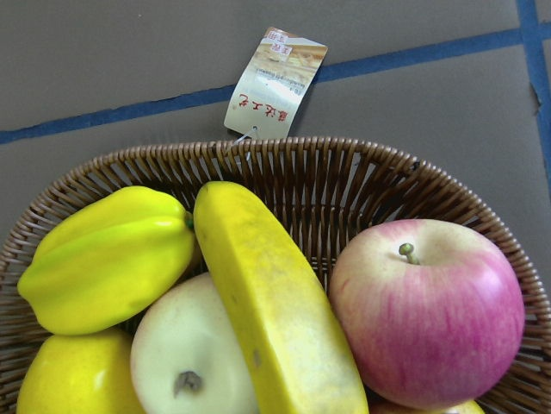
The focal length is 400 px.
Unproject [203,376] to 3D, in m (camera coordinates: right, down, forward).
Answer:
(-0.032, 0.076, 0.176)

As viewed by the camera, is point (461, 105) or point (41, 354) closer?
point (41, 354)

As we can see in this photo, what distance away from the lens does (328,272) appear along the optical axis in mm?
238

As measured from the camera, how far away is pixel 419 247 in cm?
17.3

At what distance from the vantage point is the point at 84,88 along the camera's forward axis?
0.924 feet

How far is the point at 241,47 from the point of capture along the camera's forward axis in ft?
0.86

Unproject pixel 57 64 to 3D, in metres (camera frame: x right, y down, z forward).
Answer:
(-0.158, -0.102, 0.287)

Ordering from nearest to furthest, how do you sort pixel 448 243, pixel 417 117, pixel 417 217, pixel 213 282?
1. pixel 448 243
2. pixel 213 282
3. pixel 417 217
4. pixel 417 117

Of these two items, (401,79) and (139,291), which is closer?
(139,291)

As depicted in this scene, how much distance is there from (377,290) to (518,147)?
0.14m

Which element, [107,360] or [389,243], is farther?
[107,360]

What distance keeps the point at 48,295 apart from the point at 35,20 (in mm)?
210

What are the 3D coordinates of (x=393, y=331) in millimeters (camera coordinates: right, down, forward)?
(45, 48, 153)

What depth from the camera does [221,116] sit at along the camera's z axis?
0.862 ft

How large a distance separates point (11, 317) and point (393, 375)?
0.748 feet

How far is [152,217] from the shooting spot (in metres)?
0.20

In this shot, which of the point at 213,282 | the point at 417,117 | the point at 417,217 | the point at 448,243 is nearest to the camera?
the point at 448,243

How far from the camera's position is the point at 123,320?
205 millimetres

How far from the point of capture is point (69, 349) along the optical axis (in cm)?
20.6

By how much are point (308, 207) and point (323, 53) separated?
98mm

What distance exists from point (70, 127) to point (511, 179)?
11.44 inches

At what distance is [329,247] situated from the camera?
239mm

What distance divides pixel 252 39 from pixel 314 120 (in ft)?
0.23
